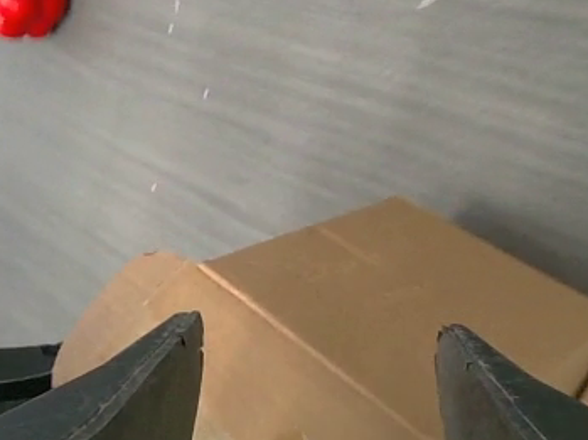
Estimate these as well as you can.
Let me check the distance from the surface at (563,292) to the box located at (361,354).
About 95 millimetres.
what's the gap in depth from the box located at (361,354) to the surface at (337,68)
About 173 millimetres.
camera-to-surface at (315,37) minus camera-to-surface at (272,336)?
About 177 millimetres.
From the camera, how far is the surface at (563,292)?
About 230 millimetres.
